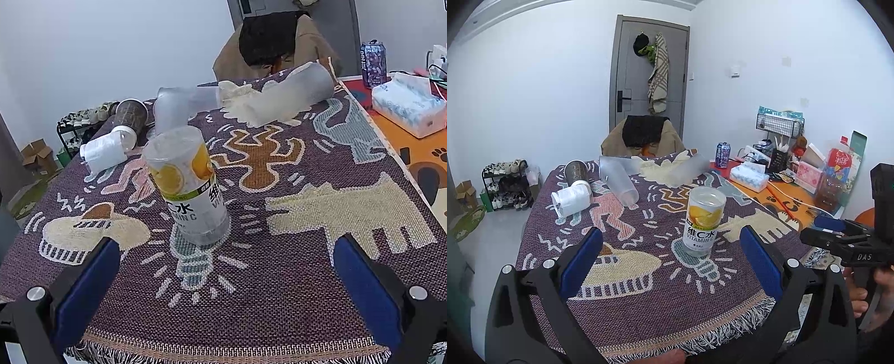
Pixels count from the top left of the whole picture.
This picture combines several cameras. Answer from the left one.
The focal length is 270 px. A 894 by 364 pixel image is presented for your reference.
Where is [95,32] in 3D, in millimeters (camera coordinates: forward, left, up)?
(1720, 1027, 1157)

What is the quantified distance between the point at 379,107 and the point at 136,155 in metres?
0.52

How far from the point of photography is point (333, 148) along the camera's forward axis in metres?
0.41

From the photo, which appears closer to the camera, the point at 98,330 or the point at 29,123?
the point at 98,330

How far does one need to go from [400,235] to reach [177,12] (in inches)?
76.44

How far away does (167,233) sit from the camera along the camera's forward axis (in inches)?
13.94

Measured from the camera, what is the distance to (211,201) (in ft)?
0.94

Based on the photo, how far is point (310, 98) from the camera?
0.53m

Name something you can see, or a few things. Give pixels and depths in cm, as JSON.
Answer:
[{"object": "tissue box", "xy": [407, 108], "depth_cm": 37.1}]

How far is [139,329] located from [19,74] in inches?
110.18

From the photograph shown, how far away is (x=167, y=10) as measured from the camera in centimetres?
162.2

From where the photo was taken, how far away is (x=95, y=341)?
23.6cm

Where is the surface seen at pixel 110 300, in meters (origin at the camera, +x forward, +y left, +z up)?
(0.280, 0.134, -0.143)

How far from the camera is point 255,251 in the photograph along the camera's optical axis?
0.978 ft

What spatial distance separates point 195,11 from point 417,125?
175.8 centimetres

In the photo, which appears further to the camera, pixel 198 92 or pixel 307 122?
pixel 198 92

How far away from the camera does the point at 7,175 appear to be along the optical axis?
7.338 feet

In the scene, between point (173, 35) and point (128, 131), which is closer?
point (128, 131)
